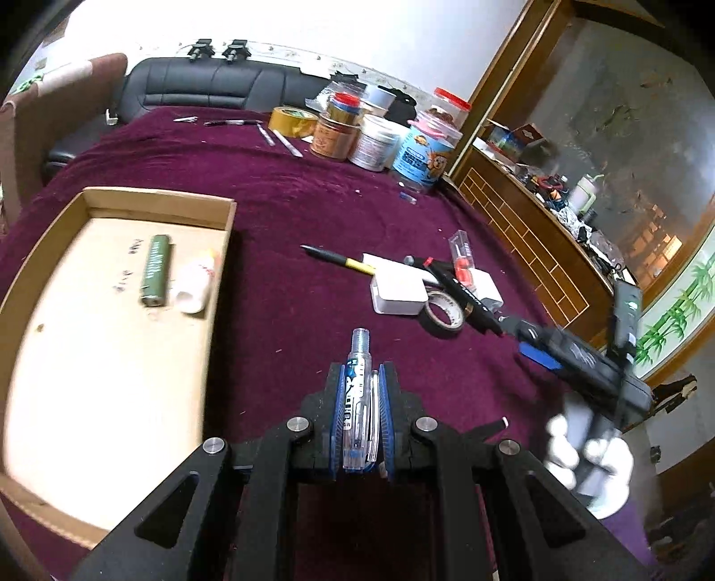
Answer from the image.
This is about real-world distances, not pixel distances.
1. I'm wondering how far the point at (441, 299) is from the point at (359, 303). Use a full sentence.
Taking depth into account, the point at (359, 303) and the point at (441, 299) are 105 mm apart.
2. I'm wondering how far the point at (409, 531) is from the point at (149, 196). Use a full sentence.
Taking depth into account, the point at (149, 196) and the point at (409, 531) are 374 mm apart.
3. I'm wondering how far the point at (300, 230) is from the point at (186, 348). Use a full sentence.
Taking depth into account, the point at (186, 348) and the point at (300, 230) are 190 mm apart.
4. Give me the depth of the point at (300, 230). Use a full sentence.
The distance from the camera to the point at (300, 230) is 308 mm.
